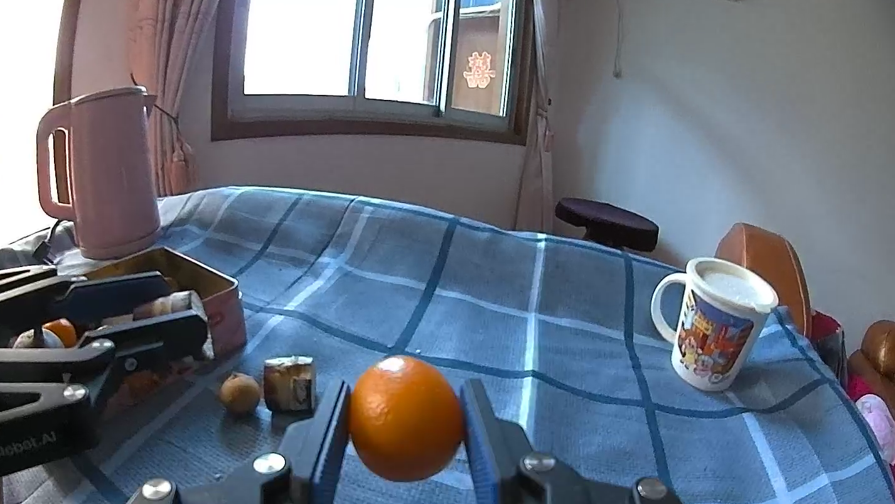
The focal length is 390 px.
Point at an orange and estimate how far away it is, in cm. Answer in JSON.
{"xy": [405, 416], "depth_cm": 10.1}
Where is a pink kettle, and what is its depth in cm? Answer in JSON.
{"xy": [112, 209], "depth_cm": 39.6}
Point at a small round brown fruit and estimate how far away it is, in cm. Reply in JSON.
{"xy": [238, 394], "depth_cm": 20.7}
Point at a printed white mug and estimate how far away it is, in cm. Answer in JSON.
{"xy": [726, 308], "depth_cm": 22.3}
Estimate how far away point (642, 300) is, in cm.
34.6
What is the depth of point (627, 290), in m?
0.354
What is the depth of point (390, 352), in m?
0.293
